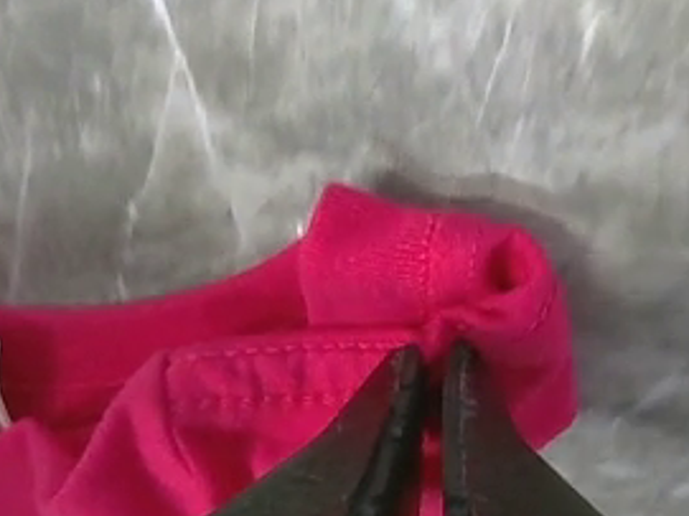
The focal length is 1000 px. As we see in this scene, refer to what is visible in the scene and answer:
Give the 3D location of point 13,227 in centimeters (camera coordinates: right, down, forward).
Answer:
(-6.3, -0.6, 20.0)

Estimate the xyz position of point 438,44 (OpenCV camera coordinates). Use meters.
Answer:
(0.013, -0.030, 0.141)

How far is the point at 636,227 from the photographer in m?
0.135

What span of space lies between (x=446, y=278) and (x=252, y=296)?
0.040 m

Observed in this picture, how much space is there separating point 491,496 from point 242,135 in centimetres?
9.1

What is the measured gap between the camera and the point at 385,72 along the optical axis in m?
0.147

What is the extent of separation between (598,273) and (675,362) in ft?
0.056

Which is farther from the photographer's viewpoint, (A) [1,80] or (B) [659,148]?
(A) [1,80]

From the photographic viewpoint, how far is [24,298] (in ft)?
0.677

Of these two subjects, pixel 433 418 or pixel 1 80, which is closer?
pixel 433 418

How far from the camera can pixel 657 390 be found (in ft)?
0.467

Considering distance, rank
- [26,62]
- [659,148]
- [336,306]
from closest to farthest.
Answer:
[659,148] < [336,306] < [26,62]

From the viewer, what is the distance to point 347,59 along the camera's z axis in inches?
5.88

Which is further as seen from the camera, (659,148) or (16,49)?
(16,49)

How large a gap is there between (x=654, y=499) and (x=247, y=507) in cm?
8.3

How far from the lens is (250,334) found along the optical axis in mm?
173

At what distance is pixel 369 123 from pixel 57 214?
71 mm

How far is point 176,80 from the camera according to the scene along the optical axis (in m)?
0.167

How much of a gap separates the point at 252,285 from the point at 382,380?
0.152 ft

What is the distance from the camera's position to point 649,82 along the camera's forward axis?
12.7 cm

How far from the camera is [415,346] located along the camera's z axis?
146 mm

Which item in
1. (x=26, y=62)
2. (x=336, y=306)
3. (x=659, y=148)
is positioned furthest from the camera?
(x=26, y=62)

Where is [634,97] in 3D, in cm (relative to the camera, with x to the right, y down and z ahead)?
(3.8, -2.1, 12.9)
